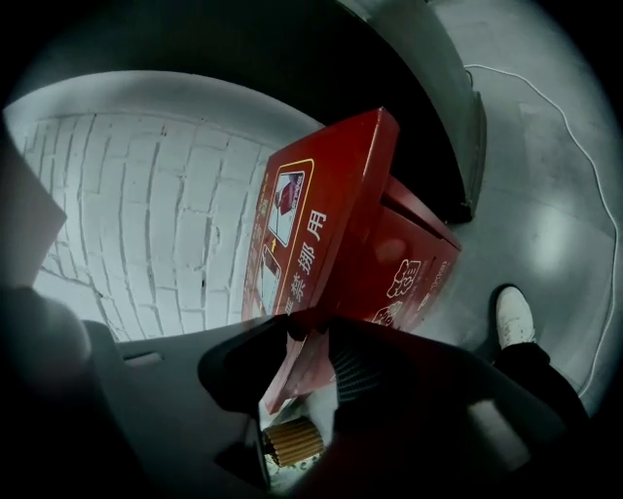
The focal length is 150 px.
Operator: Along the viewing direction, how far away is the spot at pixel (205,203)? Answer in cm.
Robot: ~22.5 centimetres.
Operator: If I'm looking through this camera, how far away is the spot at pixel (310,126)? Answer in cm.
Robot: ~23.0 centimetres.
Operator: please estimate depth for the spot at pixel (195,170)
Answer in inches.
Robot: ~7.6 inches.
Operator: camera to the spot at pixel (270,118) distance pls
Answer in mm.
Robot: ~199 millimetres.
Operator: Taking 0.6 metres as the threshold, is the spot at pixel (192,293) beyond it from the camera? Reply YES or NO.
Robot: NO.
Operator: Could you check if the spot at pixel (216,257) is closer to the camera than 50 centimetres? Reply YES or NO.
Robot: YES.
